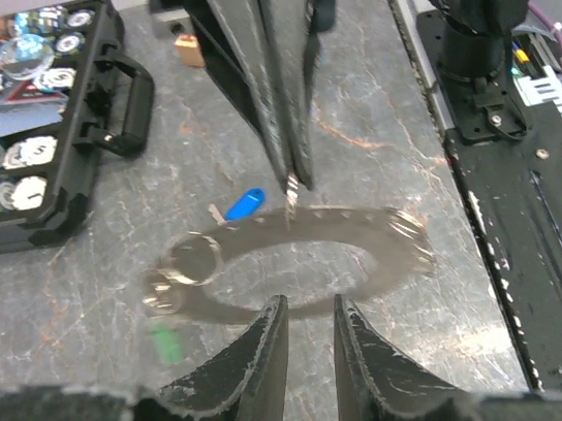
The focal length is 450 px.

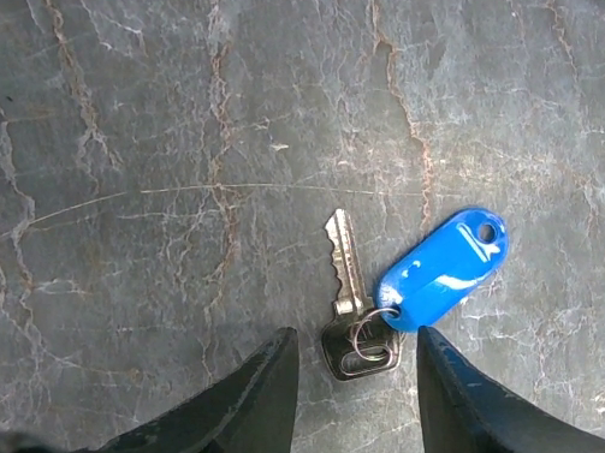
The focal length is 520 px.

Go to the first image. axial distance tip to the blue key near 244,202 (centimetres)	23.6
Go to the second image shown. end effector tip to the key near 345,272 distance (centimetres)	2.2
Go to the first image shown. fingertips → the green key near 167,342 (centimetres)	28.1
